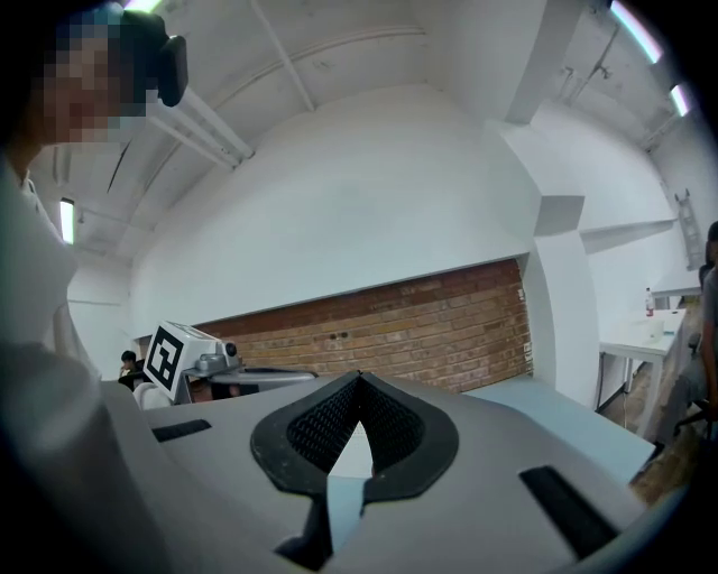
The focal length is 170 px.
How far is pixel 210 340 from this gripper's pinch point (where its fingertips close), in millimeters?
187

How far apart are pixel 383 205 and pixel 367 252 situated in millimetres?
270

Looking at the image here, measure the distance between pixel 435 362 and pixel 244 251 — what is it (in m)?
1.357

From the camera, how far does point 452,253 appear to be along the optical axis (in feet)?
2.402

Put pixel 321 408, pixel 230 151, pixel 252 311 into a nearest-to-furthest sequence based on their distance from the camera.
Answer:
1. pixel 321 408
2. pixel 252 311
3. pixel 230 151

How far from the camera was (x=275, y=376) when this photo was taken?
153 mm

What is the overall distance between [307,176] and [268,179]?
1.133ft

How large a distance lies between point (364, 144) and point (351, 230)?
636 millimetres

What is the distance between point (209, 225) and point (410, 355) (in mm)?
1837

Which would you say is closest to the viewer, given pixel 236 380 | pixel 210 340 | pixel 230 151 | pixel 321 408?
pixel 321 408

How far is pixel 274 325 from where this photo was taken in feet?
3.433

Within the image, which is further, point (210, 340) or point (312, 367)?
point (312, 367)

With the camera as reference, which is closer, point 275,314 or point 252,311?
point 252,311

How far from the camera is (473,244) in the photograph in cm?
71.3

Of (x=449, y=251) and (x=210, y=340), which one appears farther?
(x=449, y=251)

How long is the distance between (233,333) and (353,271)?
107.9 centimetres

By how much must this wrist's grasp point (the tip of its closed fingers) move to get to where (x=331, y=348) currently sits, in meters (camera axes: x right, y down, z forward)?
(-0.152, 0.283, 0.846)

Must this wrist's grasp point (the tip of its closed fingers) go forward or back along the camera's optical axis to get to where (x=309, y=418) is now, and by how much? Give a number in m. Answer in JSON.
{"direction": "back", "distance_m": 0.045}

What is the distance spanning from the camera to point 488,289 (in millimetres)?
802

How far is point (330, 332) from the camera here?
3.159ft

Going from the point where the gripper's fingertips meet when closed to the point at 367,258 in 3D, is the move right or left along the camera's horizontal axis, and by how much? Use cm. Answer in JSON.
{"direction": "right", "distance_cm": 4.8}

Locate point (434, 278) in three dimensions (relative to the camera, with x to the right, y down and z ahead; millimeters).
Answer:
(409, -64, 871)

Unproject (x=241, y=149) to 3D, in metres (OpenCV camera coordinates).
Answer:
(-1.005, -1.211, 1.031)

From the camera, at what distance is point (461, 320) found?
32.29 inches

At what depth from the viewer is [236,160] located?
3.642 ft

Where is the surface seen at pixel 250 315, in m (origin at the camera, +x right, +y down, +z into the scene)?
(-0.779, 0.181, 1.097)

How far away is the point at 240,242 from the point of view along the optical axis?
1.013m
